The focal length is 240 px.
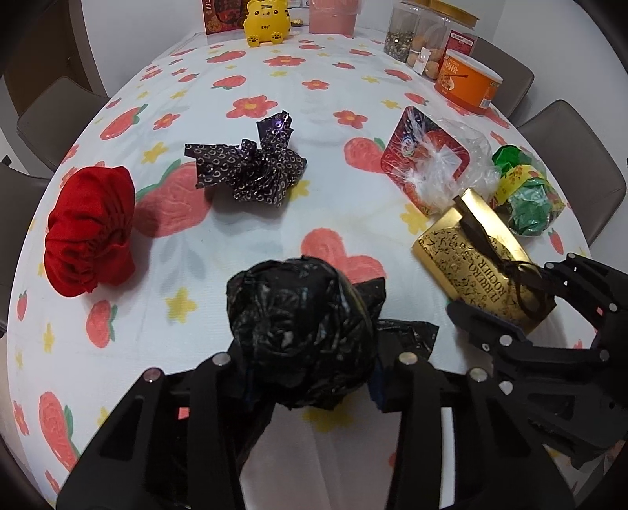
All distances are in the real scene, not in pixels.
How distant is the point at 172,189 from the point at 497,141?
395 millimetres

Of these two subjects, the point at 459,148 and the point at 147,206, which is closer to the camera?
the point at 459,148

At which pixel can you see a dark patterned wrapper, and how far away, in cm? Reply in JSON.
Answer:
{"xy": [251, 164], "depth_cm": 12.6}

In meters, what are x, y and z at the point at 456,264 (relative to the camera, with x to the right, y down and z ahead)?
(0.084, 0.006, 0.125)

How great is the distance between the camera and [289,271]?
0.264 feet

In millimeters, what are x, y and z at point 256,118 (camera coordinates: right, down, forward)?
(-57, -134, 205)

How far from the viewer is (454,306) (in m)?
0.122

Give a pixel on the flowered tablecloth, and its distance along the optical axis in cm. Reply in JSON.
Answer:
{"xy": [314, 93], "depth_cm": 23.5}

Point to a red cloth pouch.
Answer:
(87,231)

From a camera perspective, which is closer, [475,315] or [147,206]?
[475,315]

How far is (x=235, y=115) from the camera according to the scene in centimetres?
20.8

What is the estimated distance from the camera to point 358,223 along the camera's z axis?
155 mm

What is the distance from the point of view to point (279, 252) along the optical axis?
0.465 ft

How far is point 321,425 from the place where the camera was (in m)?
0.100

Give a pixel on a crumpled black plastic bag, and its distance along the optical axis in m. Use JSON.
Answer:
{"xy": [302, 329], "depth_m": 0.071}

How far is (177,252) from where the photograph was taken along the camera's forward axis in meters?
0.138

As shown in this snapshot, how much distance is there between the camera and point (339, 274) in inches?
3.27

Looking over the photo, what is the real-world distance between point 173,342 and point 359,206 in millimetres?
147

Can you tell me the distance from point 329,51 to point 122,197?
445 mm

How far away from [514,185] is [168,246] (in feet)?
0.839

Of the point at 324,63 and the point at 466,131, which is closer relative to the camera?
the point at 466,131
